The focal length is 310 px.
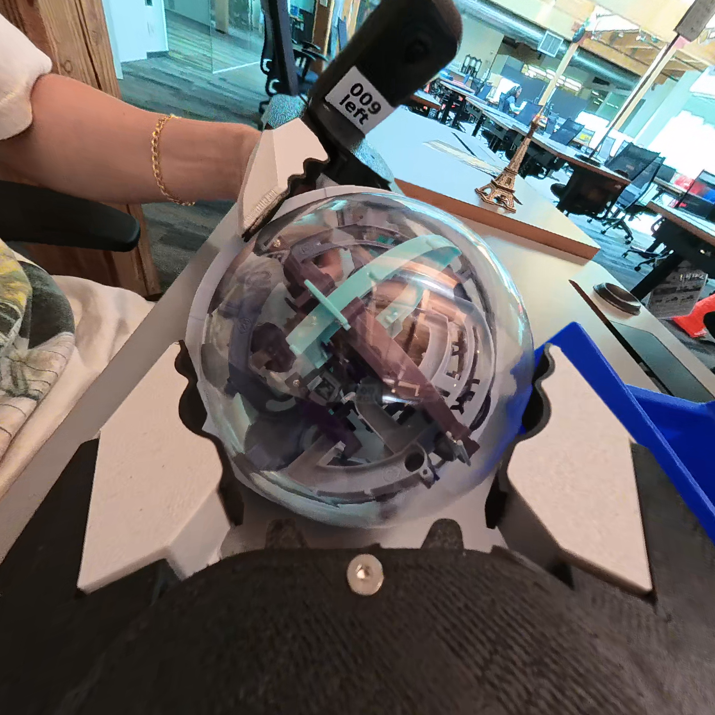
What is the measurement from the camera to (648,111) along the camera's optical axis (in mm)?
4859

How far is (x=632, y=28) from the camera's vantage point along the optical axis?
444.8cm

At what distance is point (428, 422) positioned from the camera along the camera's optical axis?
0.108m

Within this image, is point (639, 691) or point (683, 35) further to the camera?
point (683, 35)

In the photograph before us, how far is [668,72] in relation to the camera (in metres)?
4.595

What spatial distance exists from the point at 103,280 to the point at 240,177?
67.7 cm

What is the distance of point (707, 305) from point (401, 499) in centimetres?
370.6

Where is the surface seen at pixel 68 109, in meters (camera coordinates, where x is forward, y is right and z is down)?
(0.276, -0.248, -0.214)

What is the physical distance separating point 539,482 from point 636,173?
170.50 inches

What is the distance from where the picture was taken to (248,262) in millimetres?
123

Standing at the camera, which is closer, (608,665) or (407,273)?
(608,665)

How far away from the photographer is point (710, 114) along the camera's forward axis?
4431 mm

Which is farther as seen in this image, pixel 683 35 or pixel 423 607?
pixel 683 35

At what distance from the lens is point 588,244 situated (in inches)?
27.81

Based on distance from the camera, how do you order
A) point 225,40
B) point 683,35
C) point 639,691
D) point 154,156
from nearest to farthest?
point 639,691, point 154,156, point 683,35, point 225,40

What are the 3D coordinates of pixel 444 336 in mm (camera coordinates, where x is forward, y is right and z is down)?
(112, 32, -8)

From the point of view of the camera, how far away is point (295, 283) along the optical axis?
0.114 meters

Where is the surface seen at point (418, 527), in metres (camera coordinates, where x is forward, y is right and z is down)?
(0.196, 0.038, 0.106)

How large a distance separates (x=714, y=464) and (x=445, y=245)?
14.33 inches

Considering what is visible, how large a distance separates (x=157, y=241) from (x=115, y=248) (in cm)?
137.7

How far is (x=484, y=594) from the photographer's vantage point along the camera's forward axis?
0.047 m

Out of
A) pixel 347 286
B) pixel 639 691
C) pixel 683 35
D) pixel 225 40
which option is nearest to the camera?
pixel 639 691

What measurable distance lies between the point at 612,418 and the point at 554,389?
15mm
